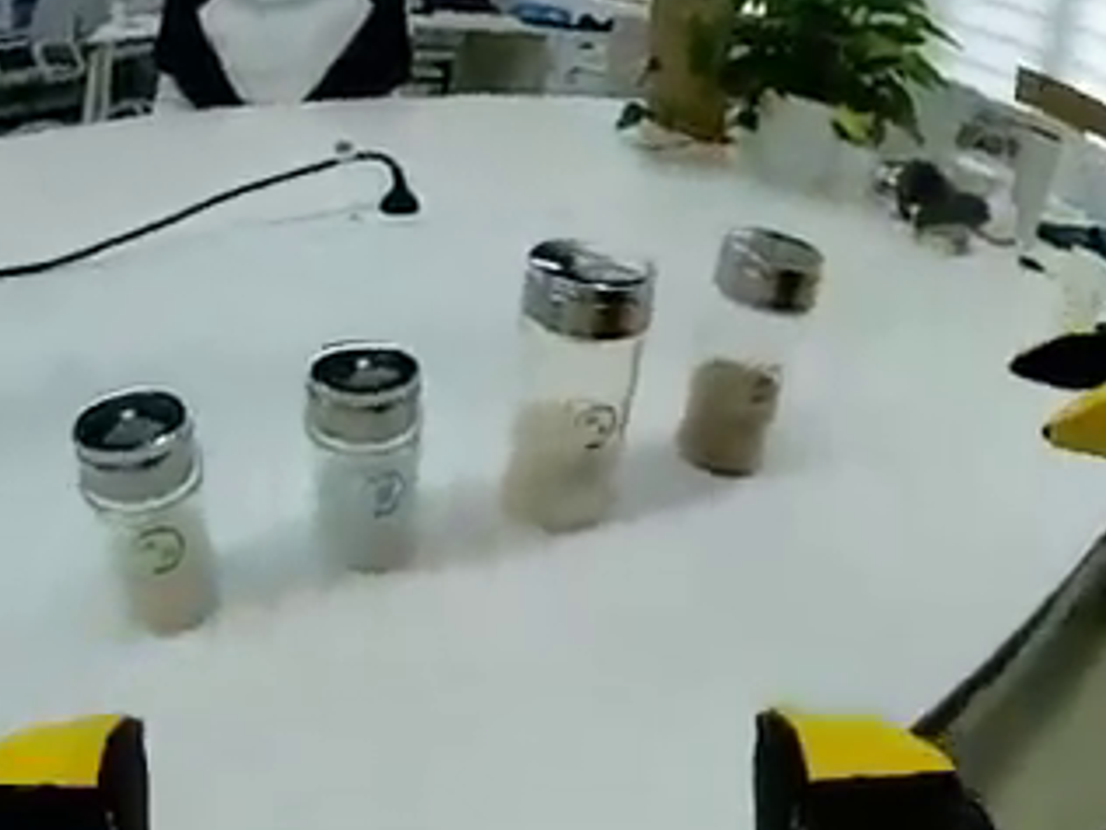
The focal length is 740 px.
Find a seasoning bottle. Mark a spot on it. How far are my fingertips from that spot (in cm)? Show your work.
Where the fingertips would meet: at (444, 685), depth ≈ 12.4 cm
Seasoning bottle: at (586, 302), depth ≈ 28.1 cm
Ahead = object depth − fingertip depth = 28.1 − 12.4 = 15.7 cm
Right of the fingertips ≈ 5.2 cm
Down from the fingertips ≈ -8.8 cm
Distance = √(ahead² + right² + down²) = √(15.7² + 5.2² + (-8.8)²) = 18.7 cm
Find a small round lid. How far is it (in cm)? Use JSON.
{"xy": [764, 267], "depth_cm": 32.7}
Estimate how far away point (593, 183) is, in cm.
84.5
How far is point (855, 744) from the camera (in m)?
0.089
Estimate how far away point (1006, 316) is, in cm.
65.0
